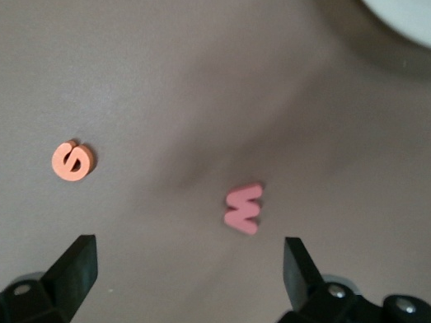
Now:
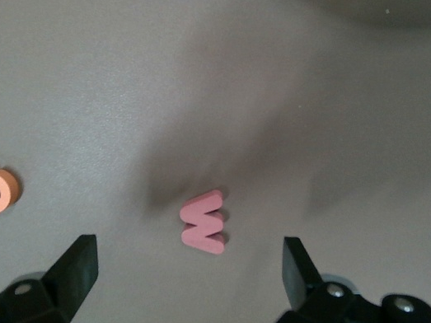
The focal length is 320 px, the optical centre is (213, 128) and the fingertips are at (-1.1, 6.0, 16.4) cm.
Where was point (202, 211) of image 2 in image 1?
[245, 198]
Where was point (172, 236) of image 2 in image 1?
[215, 217]
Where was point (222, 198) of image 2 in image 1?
[261, 189]
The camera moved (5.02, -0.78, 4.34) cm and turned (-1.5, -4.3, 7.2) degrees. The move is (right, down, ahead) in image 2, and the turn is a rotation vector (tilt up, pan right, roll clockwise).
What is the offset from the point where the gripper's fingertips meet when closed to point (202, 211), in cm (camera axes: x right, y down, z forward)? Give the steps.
Match in image 1: (245, 198)
Lens distortion: small
With the camera's turn undone = (245, 198) rotated by (1.5, 4.3, -7.2) degrees = (277, 184)
Disparity in x = 277 - 202 = 75 px
Pixels from centre = 277 - 213 = 64 px
Depth = (focal length × move right - pixels from centre × move ahead) / disparity = (320 × 5.02 - 64 × 4.34) / 75 = (1606.4 - 277.76) / 75 = 1328.64 / 75 = 17.7 cm
Right of the camera = (x - centre x) × depth / focal length = (202 - 213) × 17.7 / 320 = -0.6 cm
Down from the camera = (y - centre y) × depth / focal length = (211 - 128) × 17.7 / 320 = 4.6 cm
Offset = (right, down, depth) - fingertips = (-0.6, 4.6, 17.7) - (-1.1, 6.0, 16.4) = (0.5, -1.4, 1.3) cm
Would the fingertips close on that exact spot? maybe
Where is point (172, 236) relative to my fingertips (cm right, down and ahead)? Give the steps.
Match in image 1: (215, 217)
Lens distortion: small
With the camera's turn undone = (215, 217) rotated by (1.5, 4.3, -7.2) degrees = (250, 206)
Disparity in x = 250 - 172 = 78 px
Pixels from centre = 250 - 213 = 37 px
Depth = (focal length × move right - pixels from centre × move ahead) / disparity = (320 × 5.02 - 37 × 4.34) / 78 = (1606.4 - 160.58) / 78 = 1445.82 / 78 = 18.5 cm
Right of the camera = (x - centre x) × depth / focal length = (172 - 213) × 18.5 / 320 = -2.4 cm
Down from the camera = (y - centre y) × depth / focal length = (236 - 128) × 18.5 / 320 = 6.2 cm
Offset = (right, down, depth) - fingertips = (-2.4, 6.2, 18.5) - (-1.1, 6.0, 16.4) = (-1.3, 0.2, 2.1) cm
Would the fingertips close on that exact spot? no
